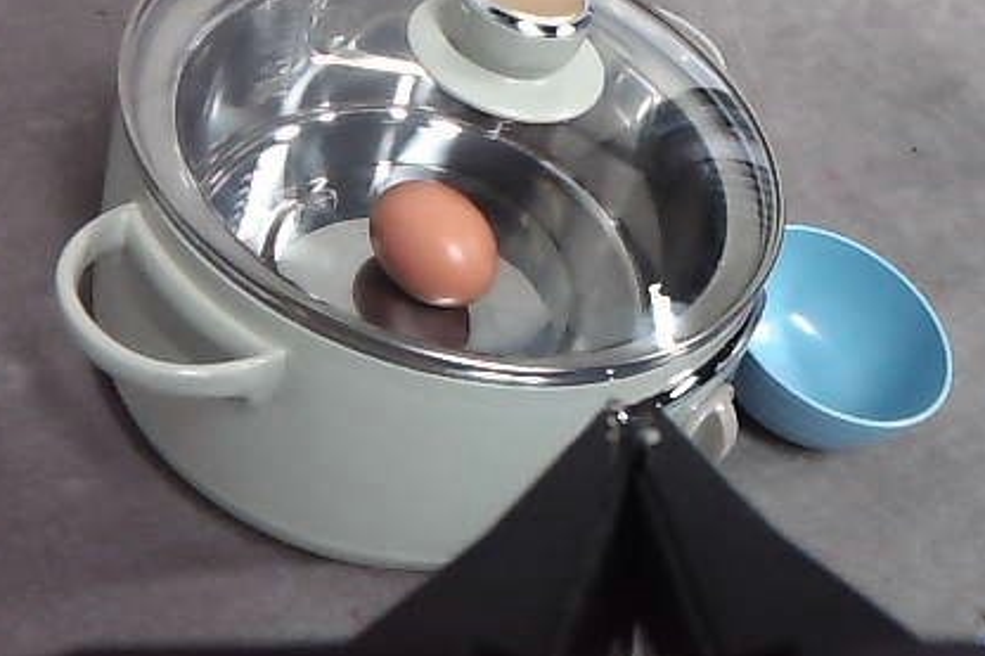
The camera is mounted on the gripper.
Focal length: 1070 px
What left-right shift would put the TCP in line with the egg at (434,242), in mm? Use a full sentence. Laterally, the egg at (434,242) lies away from the gripper tips by 76 millimetres to the left.
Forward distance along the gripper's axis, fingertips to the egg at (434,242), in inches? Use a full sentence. The fingertips would come level with the egg at (434,242) after a forward move of 10.7 inches.
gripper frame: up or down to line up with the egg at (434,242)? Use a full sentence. To aim directly at the egg at (434,242), the end effector must shift, in its own frame, down.
